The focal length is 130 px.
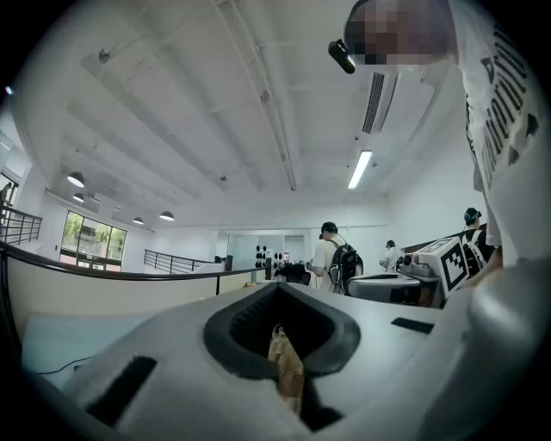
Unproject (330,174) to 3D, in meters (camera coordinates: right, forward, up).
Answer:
(1.544, 3.335, 1.231)

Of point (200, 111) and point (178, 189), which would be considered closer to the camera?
point (200, 111)

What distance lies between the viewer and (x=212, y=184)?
431.0 cm

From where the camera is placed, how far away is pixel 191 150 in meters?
2.904

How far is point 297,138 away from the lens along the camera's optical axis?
7.679ft

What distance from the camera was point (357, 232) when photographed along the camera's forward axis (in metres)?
3.256

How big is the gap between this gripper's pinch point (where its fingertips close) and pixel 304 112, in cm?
262.7

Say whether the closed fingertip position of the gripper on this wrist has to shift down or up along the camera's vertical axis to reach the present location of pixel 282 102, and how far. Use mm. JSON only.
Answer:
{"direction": "up", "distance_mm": 1875}

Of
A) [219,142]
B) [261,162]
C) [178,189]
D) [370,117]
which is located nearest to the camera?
[370,117]

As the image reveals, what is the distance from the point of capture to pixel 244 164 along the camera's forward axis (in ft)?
11.015

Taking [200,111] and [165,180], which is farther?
[165,180]

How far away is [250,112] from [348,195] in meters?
3.412

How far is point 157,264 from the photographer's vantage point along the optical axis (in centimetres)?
469.3

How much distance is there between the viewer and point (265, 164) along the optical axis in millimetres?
3265

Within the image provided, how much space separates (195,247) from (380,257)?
244.55 inches

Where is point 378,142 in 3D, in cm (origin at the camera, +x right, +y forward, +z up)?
(200.9, 188.8, 147.6)

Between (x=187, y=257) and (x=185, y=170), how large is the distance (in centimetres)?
337.8

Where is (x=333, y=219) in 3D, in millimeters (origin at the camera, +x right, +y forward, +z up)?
(1708, 3554, -21)

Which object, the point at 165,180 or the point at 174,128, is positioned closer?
the point at 174,128

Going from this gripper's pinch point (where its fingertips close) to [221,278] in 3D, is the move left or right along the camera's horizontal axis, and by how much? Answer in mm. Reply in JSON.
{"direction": "left", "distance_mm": 680}

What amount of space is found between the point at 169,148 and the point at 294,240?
219.82 inches

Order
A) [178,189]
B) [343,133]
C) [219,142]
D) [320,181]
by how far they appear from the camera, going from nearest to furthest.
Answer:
1. [343,133]
2. [219,142]
3. [320,181]
4. [178,189]

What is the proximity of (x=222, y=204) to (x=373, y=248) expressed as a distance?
5186mm

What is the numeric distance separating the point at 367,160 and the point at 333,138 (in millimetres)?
848

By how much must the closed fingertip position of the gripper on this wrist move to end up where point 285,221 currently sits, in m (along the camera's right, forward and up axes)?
(0.318, 3.817, -0.047)

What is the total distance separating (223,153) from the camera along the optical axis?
3068mm

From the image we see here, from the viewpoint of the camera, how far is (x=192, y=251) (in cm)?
453.9
